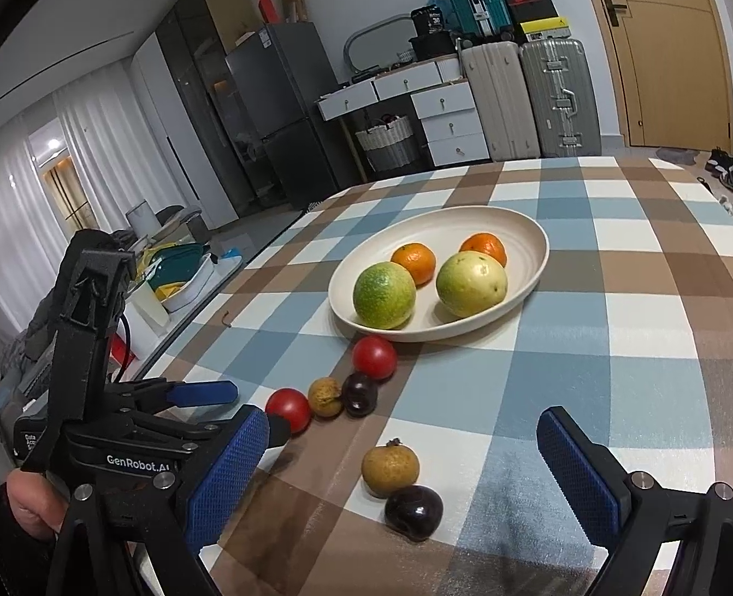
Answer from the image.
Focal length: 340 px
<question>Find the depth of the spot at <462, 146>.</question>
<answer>Close to 188 cm.</answer>
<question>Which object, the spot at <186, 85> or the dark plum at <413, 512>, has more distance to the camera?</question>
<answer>The spot at <186, 85>, I'd say.</answer>
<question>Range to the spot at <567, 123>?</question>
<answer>The camera is 145 cm from the spot at <567, 123>.</answer>
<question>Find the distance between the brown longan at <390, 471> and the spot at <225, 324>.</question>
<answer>Best guess: 33 cm.</answer>
